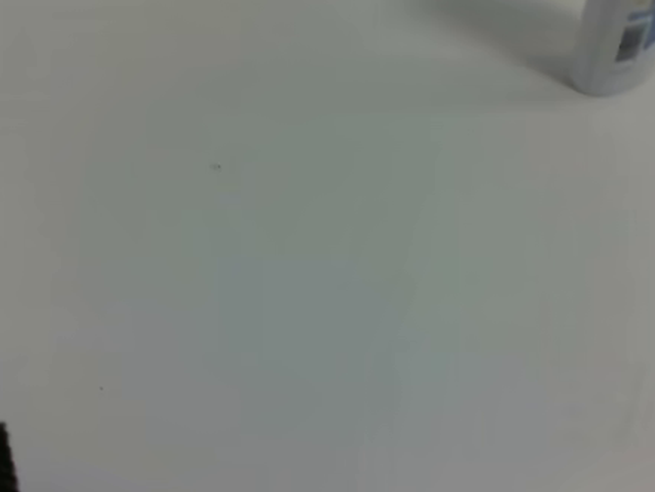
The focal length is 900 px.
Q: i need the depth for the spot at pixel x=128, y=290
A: About 42.7 centimetres
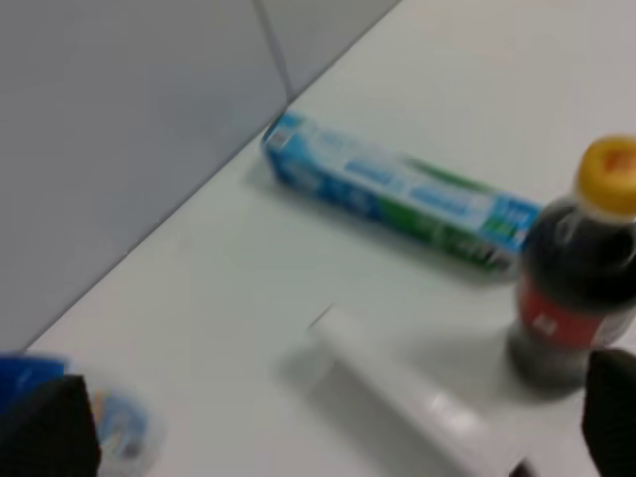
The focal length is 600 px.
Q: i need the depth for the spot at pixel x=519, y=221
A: About 44.8 centimetres
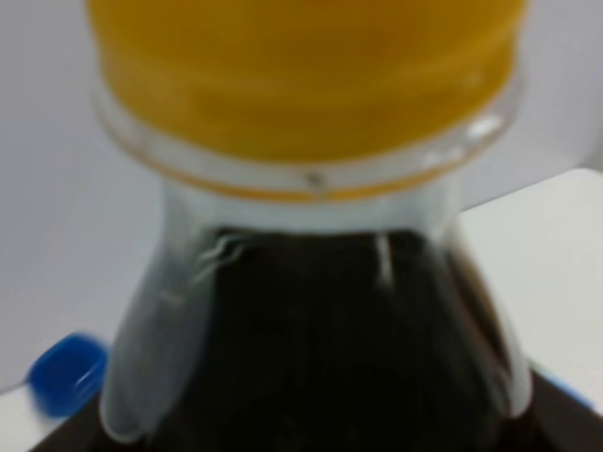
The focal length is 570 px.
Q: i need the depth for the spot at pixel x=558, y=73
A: About 65.6 centimetres
